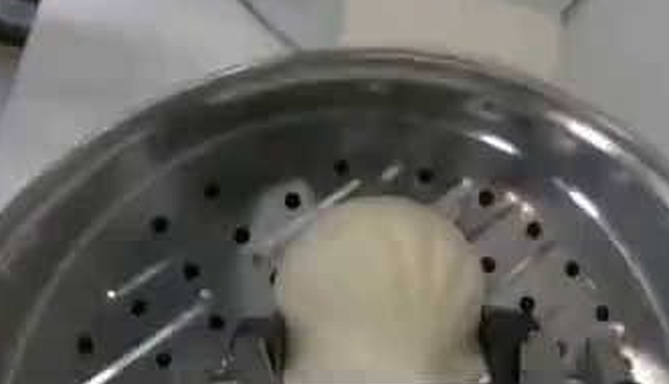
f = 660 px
What's the depth to the steamed baozi at 374,294?
A. 0.375 meters
B. 0.759 meters
C. 0.185 meters
D. 0.091 meters
C.
depth from camera for the point at 100,251
A. 0.059 meters
B. 0.264 meters
C. 0.557 meters
D. 0.125 meters
B.
Can you tell how far the point at 441,21 is from the camera?
A. 0.223 meters
B. 1.042 meters
C. 0.482 meters
D. 2.255 meters
A.
What's the camera's distance to the point at 57,271?
A. 0.557 meters
B. 0.258 meters
C. 0.120 meters
B.
Let me know the depth of the point at 263,186.
A. 0.382 meters
B. 0.272 meters
B.
Is the point at 79,118 further back in the scene than the point at 322,292?
A. No
B. Yes
B.
distance from camera to the point at 57,19?
A. 0.428 meters
B. 0.680 meters
A.
